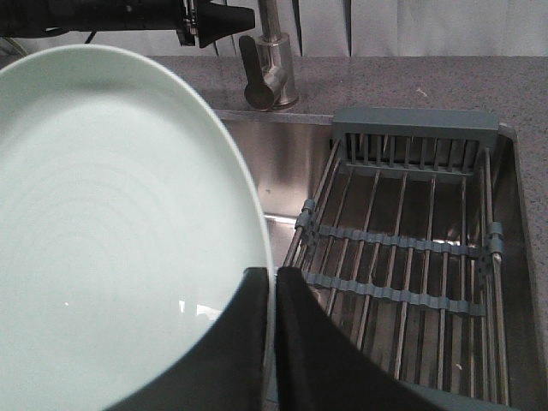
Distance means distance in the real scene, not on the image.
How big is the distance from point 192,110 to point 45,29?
0.36m

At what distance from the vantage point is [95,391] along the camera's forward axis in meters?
0.15

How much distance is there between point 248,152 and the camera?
658 mm

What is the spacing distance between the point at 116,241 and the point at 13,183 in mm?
60

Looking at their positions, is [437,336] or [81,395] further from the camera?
[437,336]

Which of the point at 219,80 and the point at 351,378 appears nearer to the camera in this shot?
the point at 351,378

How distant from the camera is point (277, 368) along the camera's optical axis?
0.316 ft

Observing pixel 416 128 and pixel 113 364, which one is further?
pixel 416 128

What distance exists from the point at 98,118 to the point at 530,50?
2.092 ft

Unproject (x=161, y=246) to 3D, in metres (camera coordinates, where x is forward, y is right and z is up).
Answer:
(0.157, -0.041, -0.020)

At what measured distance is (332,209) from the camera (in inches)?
21.22

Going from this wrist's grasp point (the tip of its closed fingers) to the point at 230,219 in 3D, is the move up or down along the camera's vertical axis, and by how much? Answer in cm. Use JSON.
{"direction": "up", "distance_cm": 2.0}

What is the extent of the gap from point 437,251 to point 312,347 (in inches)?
16.60

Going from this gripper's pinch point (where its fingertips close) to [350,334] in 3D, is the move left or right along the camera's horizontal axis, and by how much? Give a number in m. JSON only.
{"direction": "right", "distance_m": 0.078}

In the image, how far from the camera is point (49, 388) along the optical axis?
0.16m

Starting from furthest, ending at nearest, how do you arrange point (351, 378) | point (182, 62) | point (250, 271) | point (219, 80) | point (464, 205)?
point (182, 62) → point (219, 80) → point (464, 205) → point (250, 271) → point (351, 378)

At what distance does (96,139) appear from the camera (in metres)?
0.17

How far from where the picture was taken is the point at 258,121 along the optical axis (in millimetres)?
614

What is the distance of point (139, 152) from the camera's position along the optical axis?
0.17 metres

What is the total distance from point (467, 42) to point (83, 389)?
0.66 m

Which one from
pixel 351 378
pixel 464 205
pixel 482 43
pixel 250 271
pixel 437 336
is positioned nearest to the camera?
pixel 351 378

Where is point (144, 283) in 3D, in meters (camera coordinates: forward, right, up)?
(0.157, -0.047, -0.034)

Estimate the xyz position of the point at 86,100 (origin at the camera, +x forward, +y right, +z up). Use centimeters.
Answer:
(17.5, -7.6, 3.8)

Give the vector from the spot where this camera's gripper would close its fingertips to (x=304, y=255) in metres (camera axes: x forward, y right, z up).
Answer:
(0.332, 0.034, -0.037)

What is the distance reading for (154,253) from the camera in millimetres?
158

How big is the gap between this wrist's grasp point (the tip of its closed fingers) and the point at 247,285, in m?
0.02

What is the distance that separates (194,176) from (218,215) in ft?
0.06
